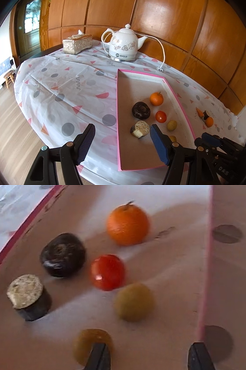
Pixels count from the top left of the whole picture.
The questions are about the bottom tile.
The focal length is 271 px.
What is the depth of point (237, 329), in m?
0.191
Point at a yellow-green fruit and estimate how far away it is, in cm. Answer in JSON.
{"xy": [133, 302], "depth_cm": 18.8}
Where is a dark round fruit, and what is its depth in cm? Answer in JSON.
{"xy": [62, 254], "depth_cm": 22.7}
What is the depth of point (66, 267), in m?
0.224
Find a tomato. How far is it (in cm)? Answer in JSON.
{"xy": [107, 270], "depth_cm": 20.8}
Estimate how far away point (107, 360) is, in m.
0.109
